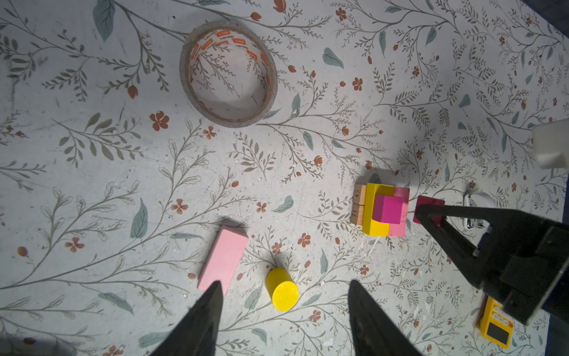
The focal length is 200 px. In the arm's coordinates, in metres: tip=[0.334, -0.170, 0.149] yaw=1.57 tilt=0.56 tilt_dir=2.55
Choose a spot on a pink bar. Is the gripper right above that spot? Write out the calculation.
Pink bar: at (222, 262)
Going straight down, the gripper lands at: (242, 226)
Offset right in the image ≈ -0.023 m
Offset up in the image ≈ -0.030 m
Image right, in the arm's axes = (cos(yaw), sin(yaw)) = (cos(1.57), sin(1.57)) = (0.001, 1.000)
Image up, in the arm's axes = (-sin(yaw), cos(yaw)) = (-1.000, 0.001)
Move = offset right · image right + offset up · image up = -0.023 · (0.001, 1.000) + (-0.030) · (-1.000, 0.001) = (0.030, -0.023) m
Goal = tip + move = (0.334, -0.170) + (0.030, -0.023) = (0.364, -0.193) m
Length of the move = √(0.030² + (-0.023)²) = 0.038 m
Lined up (within 0.02 m)? 0.038 ≥ 0.02, so no
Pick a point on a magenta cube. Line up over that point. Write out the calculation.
Magenta cube: at (388, 205)
Going straight down, the gripper lands at: (242, 226)
Offset right in the image ≈ 0.161 m
Offset up in the image ≈ 0.019 m
Image right, in the arm's axes = (cos(yaw), sin(yaw)) = (cos(1.57), sin(1.57)) = (0.001, 1.000)
Image up, in the arm's axes = (-sin(yaw), cos(yaw)) = (-1.000, 0.001)
Move = offset right · image right + offset up · image up = 0.161 · (0.001, 1.000) + 0.019 · (-1.000, 0.001) = (-0.019, 0.161) m
Goal = tip + move = (0.334, -0.170) + (-0.019, 0.161) = (0.315, -0.009) m
Length of the move = √((-0.019)² + 0.161²) = 0.162 m
Lined up before the move (within 0.02 m)? 0.162 ≥ 0.02, so no
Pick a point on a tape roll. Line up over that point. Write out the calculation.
Tape roll: at (228, 71)
Going straight down, the gripper lands at: (242, 226)
Offset right in the image ≈ -0.015 m
Offset up in the image ≈ 0.155 m
Image right, in the arm's axes = (cos(yaw), sin(yaw)) = (cos(1.57), sin(1.57)) = (0.001, 1.000)
Image up, in the arm's axes = (-sin(yaw), cos(yaw)) = (-1.000, 0.001)
Move = offset right · image right + offset up · image up = -0.015 · (0.001, 1.000) + 0.155 · (-1.000, 0.001) = (-0.155, -0.015) m
Goal = tip + move = (0.334, -0.170) + (-0.155, -0.015) = (0.179, -0.185) m
Length of the move = √((-0.155)² + (-0.015)²) = 0.156 m
Lined up before the move (within 0.02 m)? 0.156 ≥ 0.02, so no
